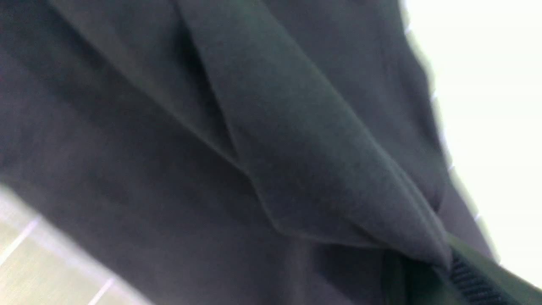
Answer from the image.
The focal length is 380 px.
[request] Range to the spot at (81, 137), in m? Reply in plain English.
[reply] Depth: 0.193 m.
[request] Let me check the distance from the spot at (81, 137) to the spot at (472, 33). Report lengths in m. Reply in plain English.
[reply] Close to 0.274 m.
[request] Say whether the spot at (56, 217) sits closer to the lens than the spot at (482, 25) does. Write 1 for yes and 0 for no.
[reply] 1
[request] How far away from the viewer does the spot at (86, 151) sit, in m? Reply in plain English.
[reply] Maybe 0.194 m.
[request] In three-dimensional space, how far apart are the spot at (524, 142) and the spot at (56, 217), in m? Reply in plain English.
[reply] Around 0.341 m.
